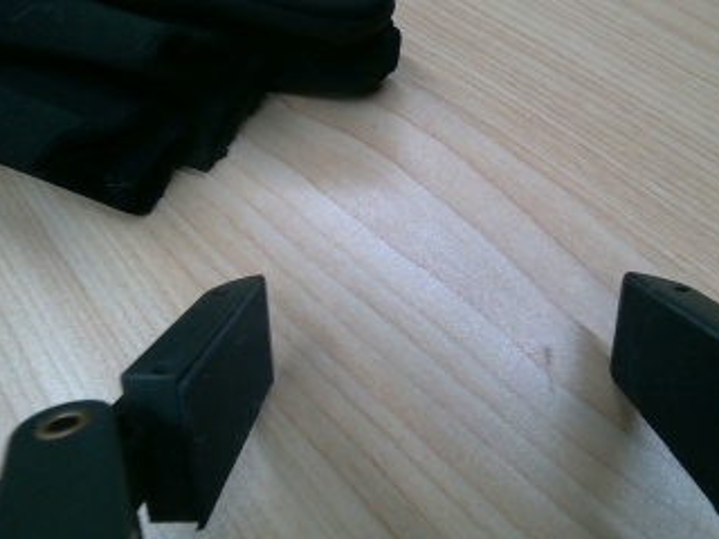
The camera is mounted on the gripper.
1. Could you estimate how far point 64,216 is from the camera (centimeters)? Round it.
approximately 13 centimeters
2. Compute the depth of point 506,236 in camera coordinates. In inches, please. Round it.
approximately 5 inches
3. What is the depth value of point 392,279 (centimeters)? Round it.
approximately 11 centimeters
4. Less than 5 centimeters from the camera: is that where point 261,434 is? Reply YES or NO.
NO
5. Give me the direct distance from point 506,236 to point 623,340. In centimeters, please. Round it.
approximately 4 centimeters
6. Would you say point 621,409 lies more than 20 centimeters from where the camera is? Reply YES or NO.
NO
